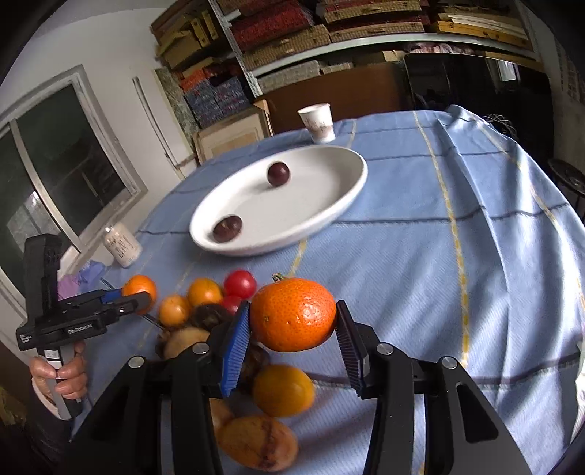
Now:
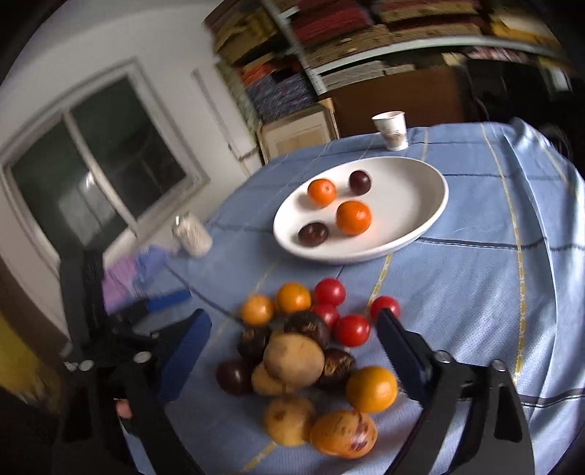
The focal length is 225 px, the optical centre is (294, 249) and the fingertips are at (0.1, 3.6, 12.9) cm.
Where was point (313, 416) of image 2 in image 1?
[226, 418]
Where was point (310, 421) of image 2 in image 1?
[223, 425]
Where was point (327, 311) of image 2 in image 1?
[235, 304]
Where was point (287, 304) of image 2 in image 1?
[197, 300]
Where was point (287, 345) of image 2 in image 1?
[181, 339]
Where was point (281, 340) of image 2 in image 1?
[177, 335]
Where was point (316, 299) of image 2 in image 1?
[226, 293]
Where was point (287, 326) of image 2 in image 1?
[193, 323]
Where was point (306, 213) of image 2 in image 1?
[223, 209]
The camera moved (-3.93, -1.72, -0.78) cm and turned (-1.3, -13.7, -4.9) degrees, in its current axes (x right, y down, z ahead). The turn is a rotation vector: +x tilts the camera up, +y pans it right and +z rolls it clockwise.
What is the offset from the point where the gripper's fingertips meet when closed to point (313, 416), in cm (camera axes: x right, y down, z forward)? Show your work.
Same point in image 1: (226, 418)
Lens distortion: too large to triangulate
Depth ~ 12.9 cm
Right of the camera ~ 1.4 cm
Down from the camera ~ 12.1 cm
From the fingertips = (right, down, depth) - fingertips = (1.4, 12.1, 12.9) - (0.1, 3.6, 12.9) = (1.3, 8.5, 0.0) cm
Would the fingertips close on that exact spot? no
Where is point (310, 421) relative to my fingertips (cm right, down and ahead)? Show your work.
Same point in image 1: (223, 425)
Lens distortion: too large to triangulate
Depth ~ 12.4 cm
Right of the camera ~ 1.1 cm
Down from the camera ~ 12.2 cm
From the fingertips = (right, down, depth) - fingertips = (1.1, 12.2, 12.4) - (0.1, 3.6, 12.9) = (1.0, 8.6, -0.5) cm
Would the fingertips close on that exact spot? no
